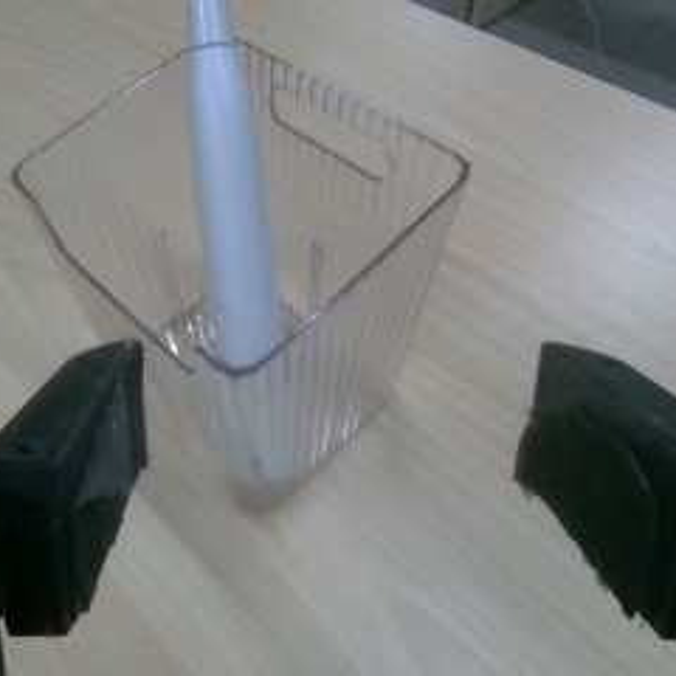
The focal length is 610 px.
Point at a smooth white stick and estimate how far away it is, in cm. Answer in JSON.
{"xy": [226, 145], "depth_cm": 19.4}
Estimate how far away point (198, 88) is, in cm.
19.6
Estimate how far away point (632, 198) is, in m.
0.333
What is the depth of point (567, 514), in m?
0.091
